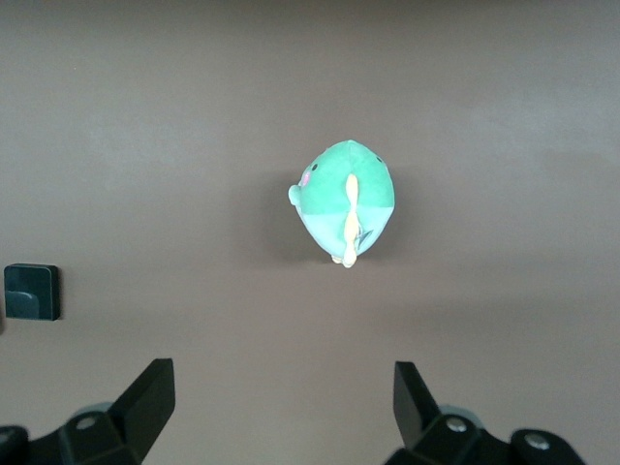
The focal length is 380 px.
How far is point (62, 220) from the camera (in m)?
0.561
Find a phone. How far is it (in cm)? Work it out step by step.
Pixel: (32, 292)
Edge pixels: (32, 264), (32, 319)
Apparent size = 319 - 264 = 55 px
Actual size ~ 8.4 cm
Depth = focal length * actual size / apparent size = 380 * 8.4 / 55 = 58.0 cm
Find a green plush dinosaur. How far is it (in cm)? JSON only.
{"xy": [345, 198], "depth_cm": 37.2}
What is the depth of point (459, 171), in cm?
54.3
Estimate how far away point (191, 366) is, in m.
0.586
